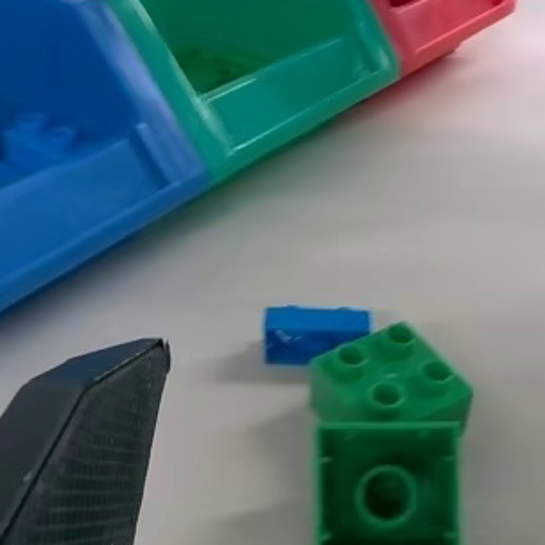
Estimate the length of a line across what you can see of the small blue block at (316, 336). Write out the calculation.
Actual size ≈ 2.9 cm
Opposite edges: (264, 336), (364, 336)
Apparent size = 364 - 264 = 100 px
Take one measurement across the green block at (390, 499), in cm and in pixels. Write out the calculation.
Actual size ≈ 3.0 cm
Opposite edges: (318, 499), (458, 499)
Apparent size = 458 - 318 = 140 px
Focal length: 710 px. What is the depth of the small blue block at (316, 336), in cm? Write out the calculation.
Distance = focal length * actual size / apparent size = 710 * 2.9 / 100 = 20.6 cm
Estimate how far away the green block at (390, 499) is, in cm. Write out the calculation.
Distance = focal length * actual size / apparent size = 710 * 3.0 / 140 = 15.2 cm
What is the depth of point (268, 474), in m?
0.18
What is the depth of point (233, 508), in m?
0.17
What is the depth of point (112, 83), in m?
0.22
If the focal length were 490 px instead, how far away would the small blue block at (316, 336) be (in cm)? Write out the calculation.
Distance = focal length * actual size / apparent size = 490 * 2.9 / 100 = 14.2 cm
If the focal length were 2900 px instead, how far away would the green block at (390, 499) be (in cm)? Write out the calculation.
Distance = focal length * actual size / apparent size = 2900 * 3.0 / 140 = 62.1 cm
